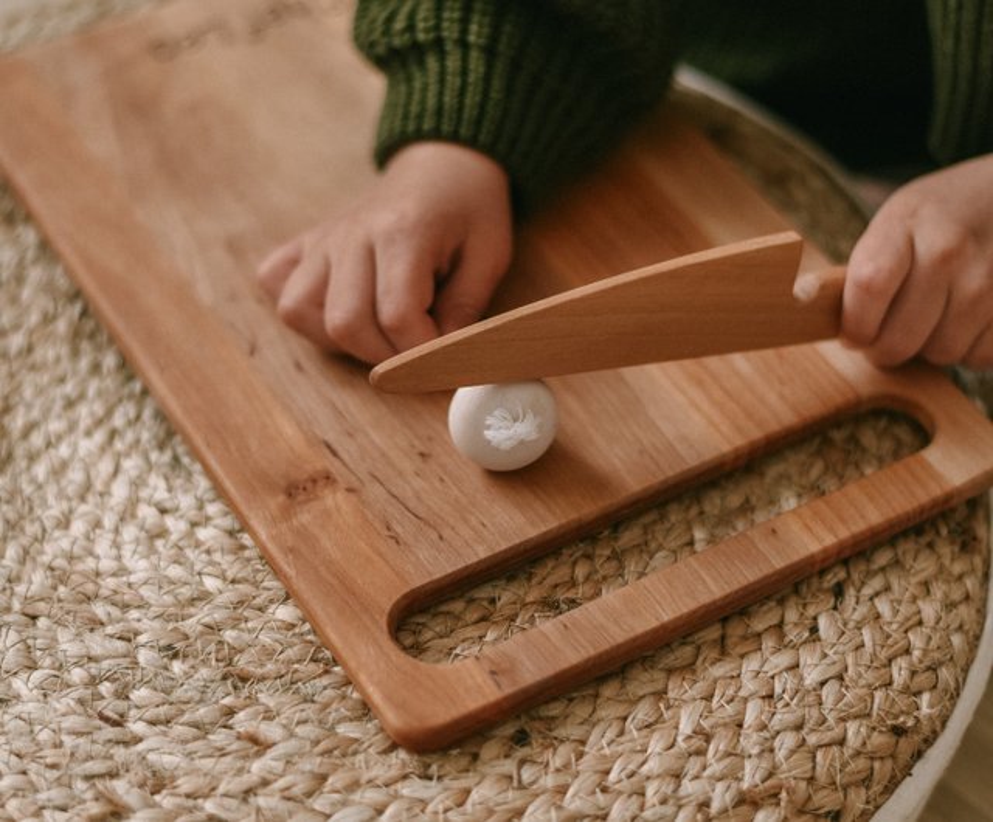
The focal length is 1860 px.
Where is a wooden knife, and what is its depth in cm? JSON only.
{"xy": [635, 320], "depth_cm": 50.9}
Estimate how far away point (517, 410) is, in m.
0.514
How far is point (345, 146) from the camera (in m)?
0.650
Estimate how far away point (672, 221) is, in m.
0.612
